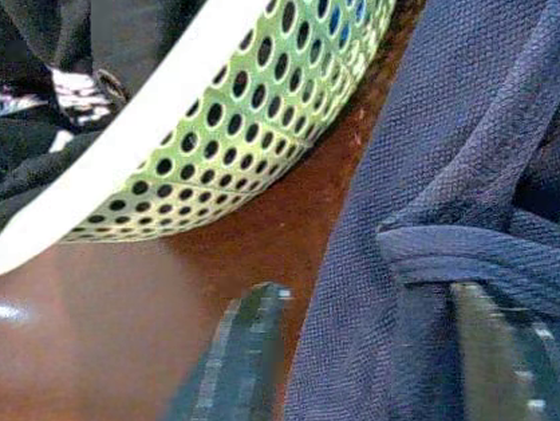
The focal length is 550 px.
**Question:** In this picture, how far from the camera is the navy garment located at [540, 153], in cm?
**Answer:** about 11.9 centimetres

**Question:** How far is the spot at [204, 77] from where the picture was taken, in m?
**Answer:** about 0.121 metres

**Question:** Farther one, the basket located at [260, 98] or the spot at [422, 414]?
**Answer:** the basket located at [260, 98]

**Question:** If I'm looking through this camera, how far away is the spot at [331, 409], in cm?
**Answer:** about 14.2 centimetres

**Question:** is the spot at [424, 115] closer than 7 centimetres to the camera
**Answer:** no

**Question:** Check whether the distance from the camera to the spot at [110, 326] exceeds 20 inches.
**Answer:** no

